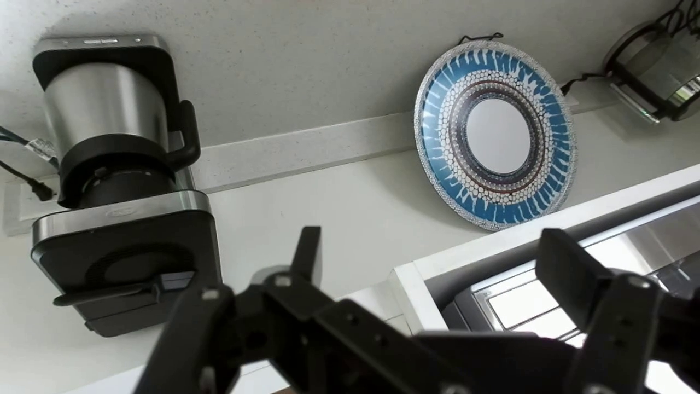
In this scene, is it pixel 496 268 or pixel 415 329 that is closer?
pixel 415 329

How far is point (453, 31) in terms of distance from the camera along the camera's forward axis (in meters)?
0.833

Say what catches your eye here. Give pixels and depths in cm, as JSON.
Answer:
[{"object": "microwave", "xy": [536, 306], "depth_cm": 34.1}, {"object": "cabinets", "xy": [413, 297], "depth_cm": 31.1}]

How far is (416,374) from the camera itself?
0.238 feet

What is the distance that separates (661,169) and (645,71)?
0.956 ft

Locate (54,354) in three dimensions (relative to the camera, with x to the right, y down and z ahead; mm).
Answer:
(-431, 226, 580)

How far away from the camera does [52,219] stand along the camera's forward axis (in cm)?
39.4

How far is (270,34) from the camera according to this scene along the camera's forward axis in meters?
0.676

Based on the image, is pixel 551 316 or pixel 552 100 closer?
pixel 551 316

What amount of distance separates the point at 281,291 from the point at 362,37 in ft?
2.378

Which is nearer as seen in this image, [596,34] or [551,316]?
[551,316]

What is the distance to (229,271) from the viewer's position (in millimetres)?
701

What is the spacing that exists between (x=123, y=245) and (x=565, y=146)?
909 mm

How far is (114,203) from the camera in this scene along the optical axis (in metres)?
0.418

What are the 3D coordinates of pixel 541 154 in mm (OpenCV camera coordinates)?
(427, -100, 910)

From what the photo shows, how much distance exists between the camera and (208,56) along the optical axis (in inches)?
26.08

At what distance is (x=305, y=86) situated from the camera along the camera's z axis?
2.617 ft

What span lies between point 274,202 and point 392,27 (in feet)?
1.336
